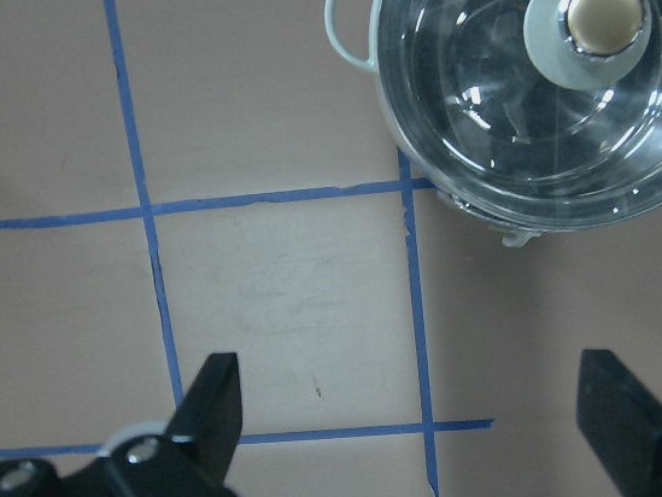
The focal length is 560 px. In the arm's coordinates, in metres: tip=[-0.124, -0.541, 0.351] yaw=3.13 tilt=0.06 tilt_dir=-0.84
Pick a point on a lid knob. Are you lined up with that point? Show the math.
Lid knob: pixel (605, 13)
Spot straight below the gripper: (405, 208)
Error right in the image ≈ 0.102 m
Error up in the image ≈ 0.124 m
Image right, in the arm's axes = (cos(yaw), sin(yaw)) = (cos(3.13), sin(3.13)) = (-1.000, 0.012)
Image up, in the arm's axes = (-sin(yaw), cos(yaw)) = (-0.012, -1.000)
Move = error right × image right + error up × image up = 0.102 × (-1.000, 0.012) + 0.124 × (-0.012, -1.000) = (-0.103, -0.123) m
Target = tip + move = (-0.124, -0.541) + (-0.103, -0.123) = (-0.227, -0.664) m
Length of the move = √((-0.103)² + (-0.123)²) = 0.160 m
Lined up (within 0.02 m)? 0.160 ≥ 0.02, so no
